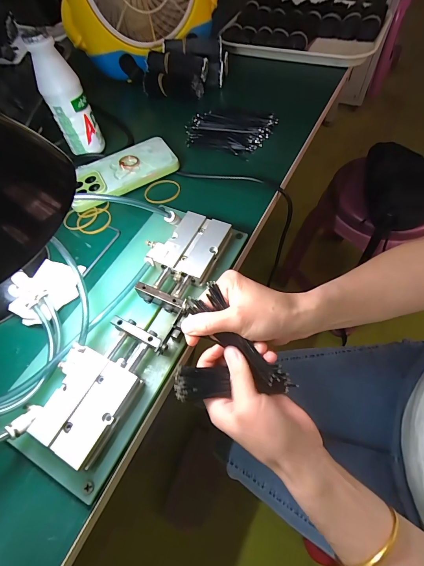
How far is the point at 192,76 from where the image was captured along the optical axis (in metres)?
0.479

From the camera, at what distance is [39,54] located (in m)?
0.336

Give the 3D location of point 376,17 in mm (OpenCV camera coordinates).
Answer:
(303, -488, 539)

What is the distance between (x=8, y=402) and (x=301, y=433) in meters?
0.236

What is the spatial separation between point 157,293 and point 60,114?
0.961 ft

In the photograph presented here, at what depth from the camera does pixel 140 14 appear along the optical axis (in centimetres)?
49.1

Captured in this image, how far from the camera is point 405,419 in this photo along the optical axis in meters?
0.366

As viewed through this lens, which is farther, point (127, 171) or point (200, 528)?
point (200, 528)

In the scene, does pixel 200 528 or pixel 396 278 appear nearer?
pixel 396 278

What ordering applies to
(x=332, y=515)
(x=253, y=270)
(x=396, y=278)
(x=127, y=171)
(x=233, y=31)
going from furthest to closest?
1. (x=253, y=270)
2. (x=233, y=31)
3. (x=127, y=171)
4. (x=396, y=278)
5. (x=332, y=515)

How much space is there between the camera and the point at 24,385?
247 millimetres

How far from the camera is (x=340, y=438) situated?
1.548ft

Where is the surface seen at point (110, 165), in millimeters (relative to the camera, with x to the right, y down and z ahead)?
(-141, -162, 405)

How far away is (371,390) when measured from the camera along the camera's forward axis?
44.8 cm

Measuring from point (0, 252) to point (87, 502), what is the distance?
0.619ft

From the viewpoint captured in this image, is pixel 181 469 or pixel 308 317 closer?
pixel 308 317

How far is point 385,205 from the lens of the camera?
697 mm

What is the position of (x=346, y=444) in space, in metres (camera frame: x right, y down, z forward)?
(0.214, 0.257, 0.465)

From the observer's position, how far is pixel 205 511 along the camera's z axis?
0.799 m

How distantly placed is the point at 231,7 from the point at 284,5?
24.4 centimetres

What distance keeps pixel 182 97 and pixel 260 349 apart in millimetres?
459

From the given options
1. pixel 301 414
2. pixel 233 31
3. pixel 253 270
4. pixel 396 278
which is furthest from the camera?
pixel 253 270

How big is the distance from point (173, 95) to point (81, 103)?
18.5 centimetres
